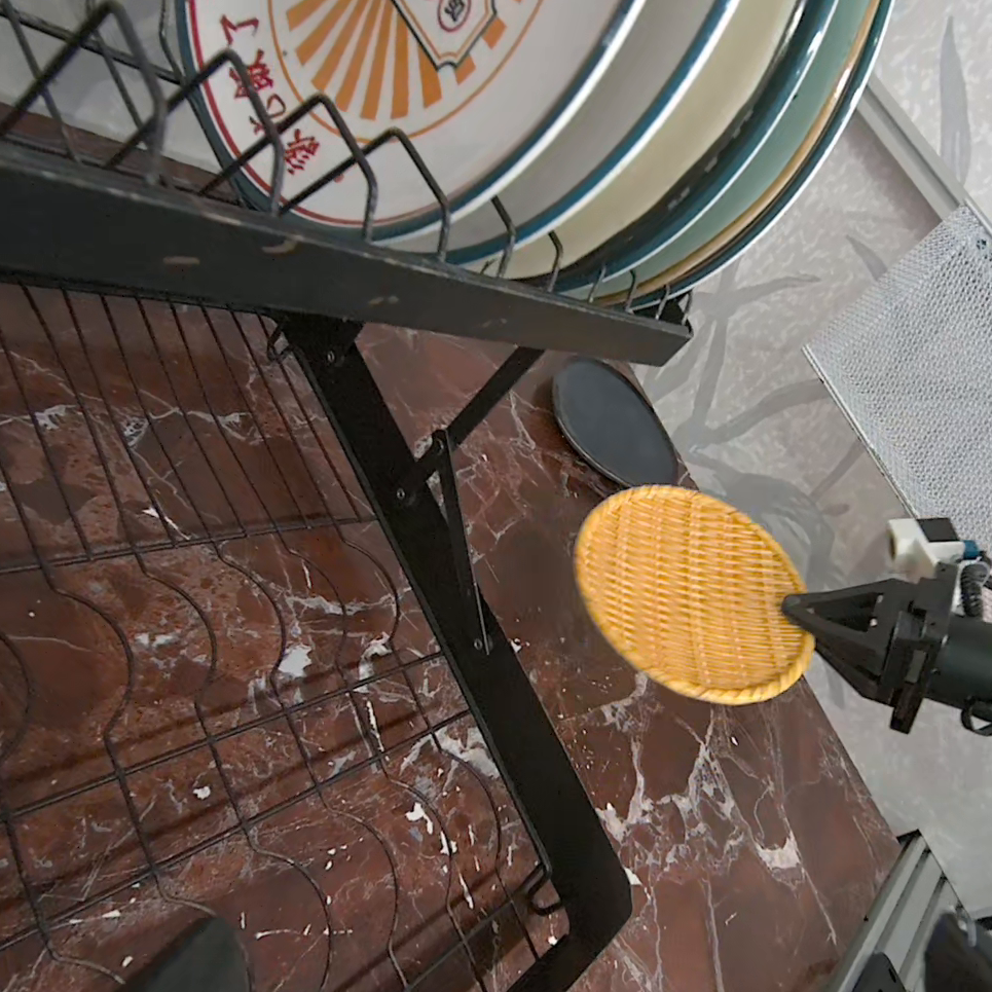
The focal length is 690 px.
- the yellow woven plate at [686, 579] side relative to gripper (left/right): Right
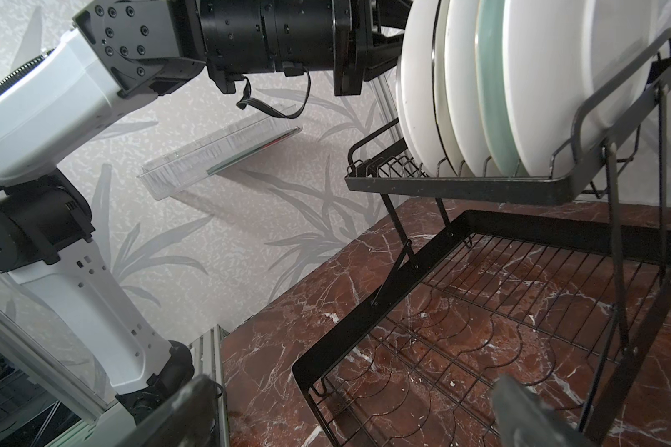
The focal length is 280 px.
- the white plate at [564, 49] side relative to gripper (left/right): Right
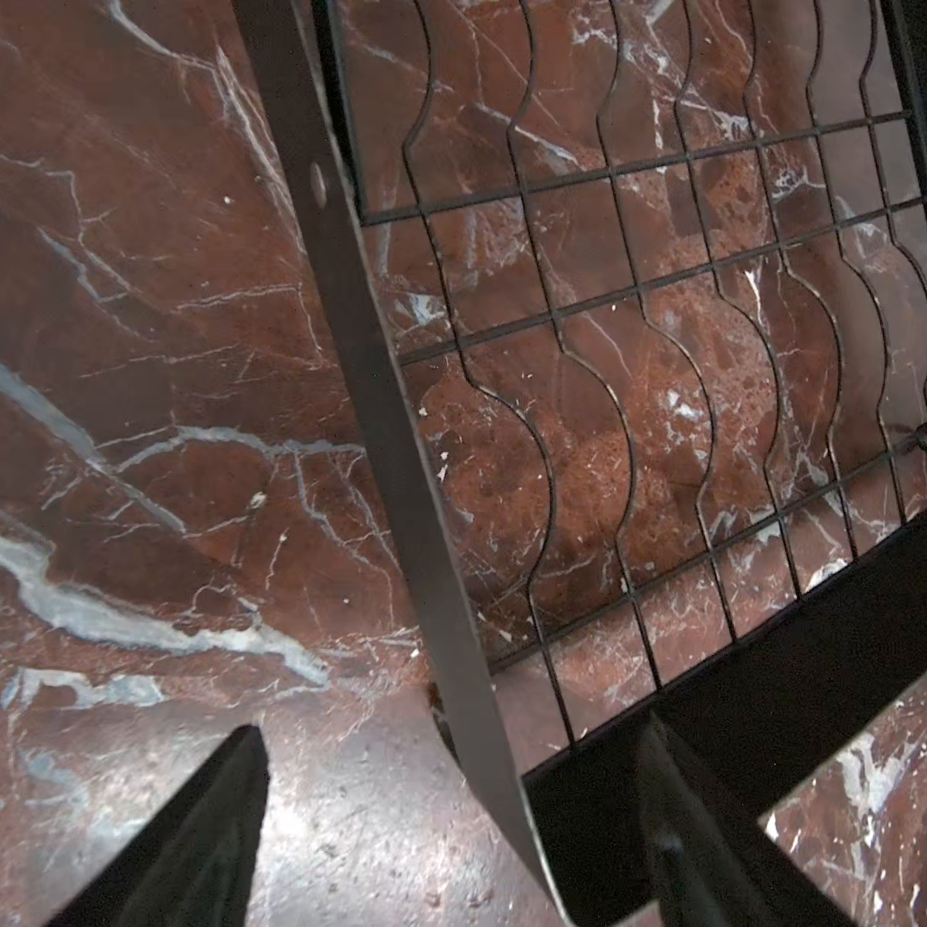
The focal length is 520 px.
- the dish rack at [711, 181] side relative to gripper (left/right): Right
